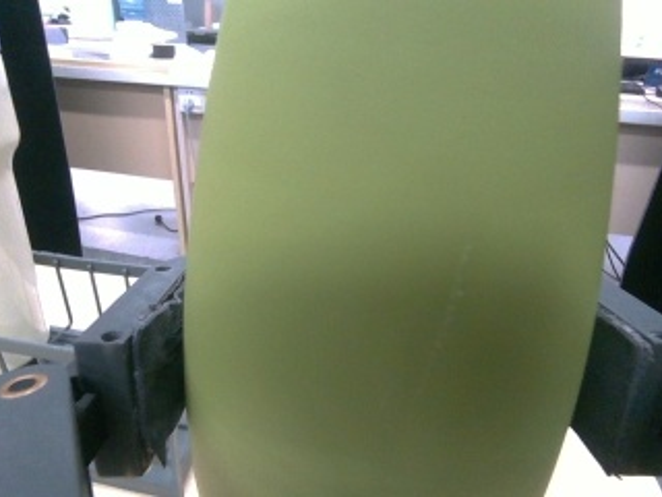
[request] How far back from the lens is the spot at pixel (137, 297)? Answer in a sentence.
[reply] I'd estimate 7.9 cm.
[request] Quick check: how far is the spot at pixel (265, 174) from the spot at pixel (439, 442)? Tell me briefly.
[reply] About 4.3 cm apart.
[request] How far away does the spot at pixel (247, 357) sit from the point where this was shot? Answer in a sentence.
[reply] Its depth is about 6.2 cm.
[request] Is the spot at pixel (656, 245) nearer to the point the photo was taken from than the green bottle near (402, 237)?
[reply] No.
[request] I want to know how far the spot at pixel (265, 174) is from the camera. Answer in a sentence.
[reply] It's roughly 5.5 cm from the lens.
